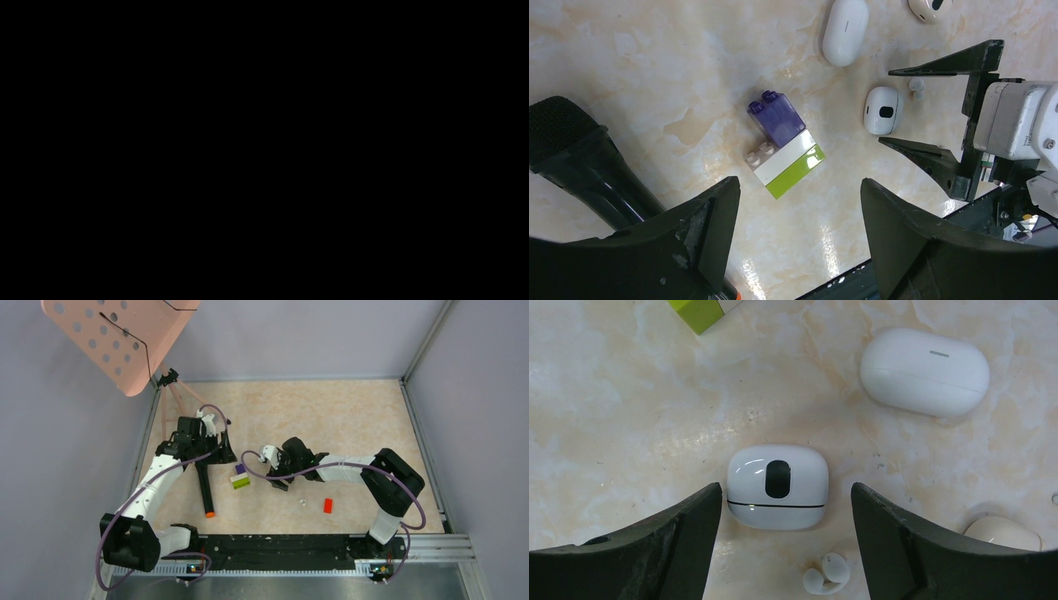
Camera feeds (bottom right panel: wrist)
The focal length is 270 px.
Taken left-right from the claw, the cream case located at x=1003, y=534 is located five inches to the right.
Right now, the longer white pebble case located at x=925, y=371 is four inches from the gripper tips.
